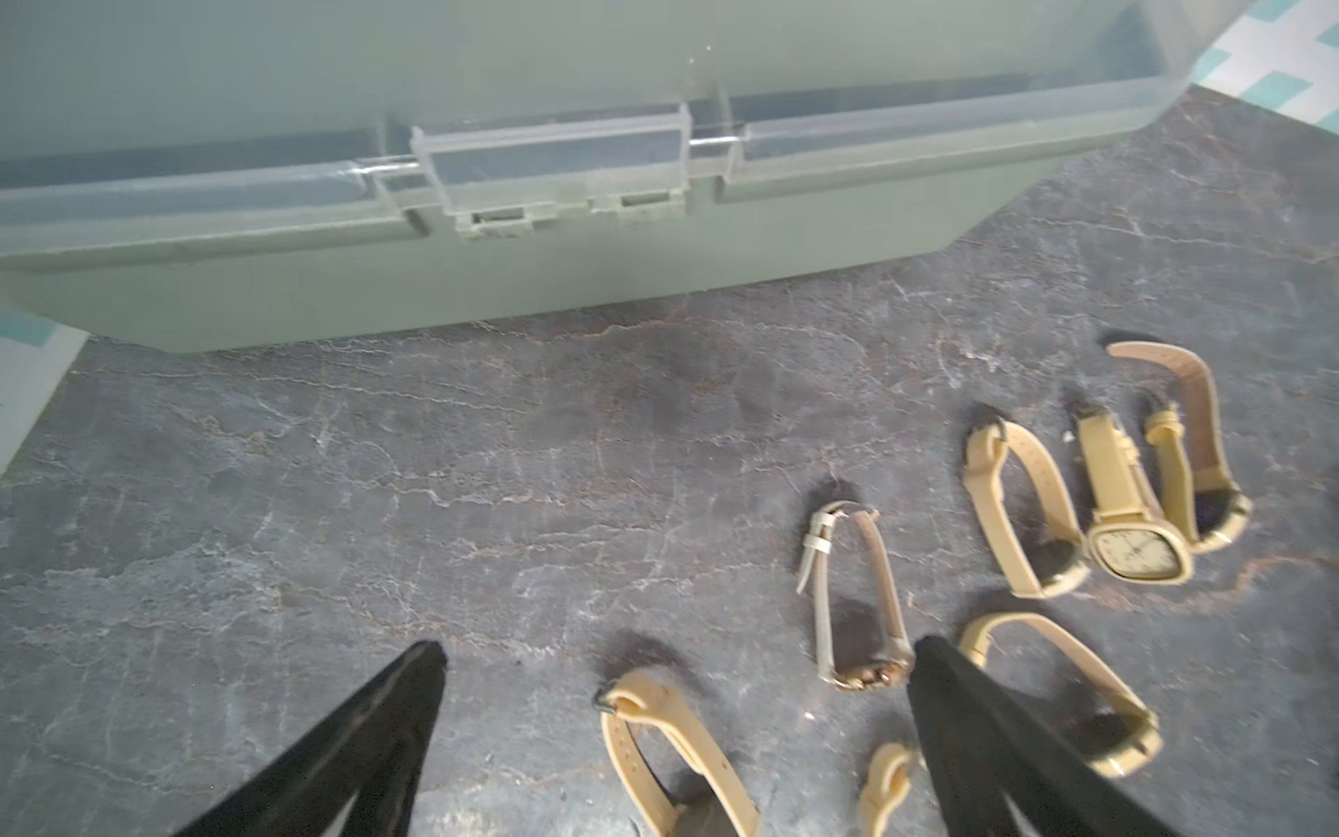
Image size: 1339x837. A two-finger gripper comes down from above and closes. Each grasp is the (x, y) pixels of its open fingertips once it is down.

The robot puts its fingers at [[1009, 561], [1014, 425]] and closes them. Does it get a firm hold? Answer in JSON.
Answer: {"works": false, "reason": "finger_hits_object"}

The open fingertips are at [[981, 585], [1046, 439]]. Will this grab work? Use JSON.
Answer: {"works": true}

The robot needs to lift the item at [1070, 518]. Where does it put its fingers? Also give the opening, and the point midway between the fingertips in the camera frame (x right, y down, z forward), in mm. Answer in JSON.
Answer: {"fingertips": [[952, 515], [1075, 486]], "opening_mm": 70, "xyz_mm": [171, 44, 235]}

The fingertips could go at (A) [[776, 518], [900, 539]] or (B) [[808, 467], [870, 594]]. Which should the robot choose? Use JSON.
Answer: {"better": "A", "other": "finger_hits_object"}

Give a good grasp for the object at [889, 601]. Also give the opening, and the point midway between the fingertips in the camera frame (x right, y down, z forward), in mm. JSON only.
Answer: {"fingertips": [[771, 596], [902, 575]], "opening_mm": 64, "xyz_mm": [76, 79, 219]}

